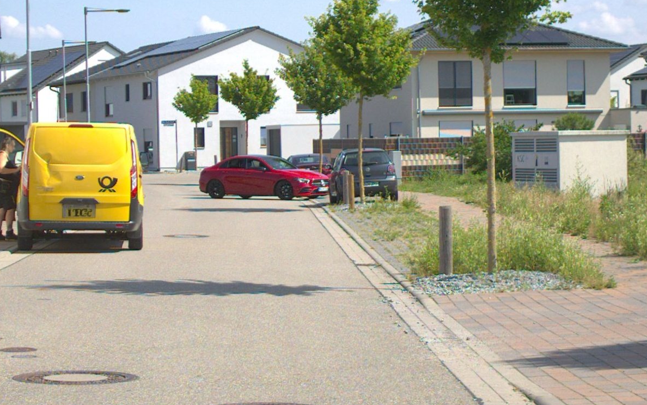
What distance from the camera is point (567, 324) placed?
54.7 ft

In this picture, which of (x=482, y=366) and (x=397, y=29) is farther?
(x=397, y=29)

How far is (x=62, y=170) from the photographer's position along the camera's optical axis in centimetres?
2837

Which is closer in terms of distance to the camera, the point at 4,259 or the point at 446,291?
the point at 446,291

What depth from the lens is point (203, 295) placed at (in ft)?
66.4

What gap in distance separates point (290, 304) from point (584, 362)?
5754mm

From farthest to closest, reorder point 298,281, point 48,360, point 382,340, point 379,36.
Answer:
point 379,36
point 298,281
point 382,340
point 48,360

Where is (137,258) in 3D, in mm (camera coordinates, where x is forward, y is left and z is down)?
(26761, 2670, 798)

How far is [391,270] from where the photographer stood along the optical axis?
24822 mm

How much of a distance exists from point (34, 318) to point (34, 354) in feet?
10.5

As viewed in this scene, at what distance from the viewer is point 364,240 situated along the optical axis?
32410 millimetres

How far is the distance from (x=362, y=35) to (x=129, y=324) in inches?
1153

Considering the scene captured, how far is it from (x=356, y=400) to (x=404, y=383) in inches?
40.0

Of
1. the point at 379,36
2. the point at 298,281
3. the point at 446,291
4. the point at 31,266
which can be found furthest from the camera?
the point at 379,36

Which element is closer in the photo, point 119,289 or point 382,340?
point 382,340

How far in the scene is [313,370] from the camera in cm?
1341

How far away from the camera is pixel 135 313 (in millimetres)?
18107

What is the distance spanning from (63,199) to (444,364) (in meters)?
15.3

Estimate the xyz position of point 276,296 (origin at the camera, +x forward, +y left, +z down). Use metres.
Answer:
(20.23, 0.50, 1.01)

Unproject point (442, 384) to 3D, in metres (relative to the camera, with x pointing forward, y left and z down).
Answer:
(12.69, -0.81, 1.22)

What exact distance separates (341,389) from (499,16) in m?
9.35

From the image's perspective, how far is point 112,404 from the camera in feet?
37.7

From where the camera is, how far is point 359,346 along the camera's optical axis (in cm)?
1513
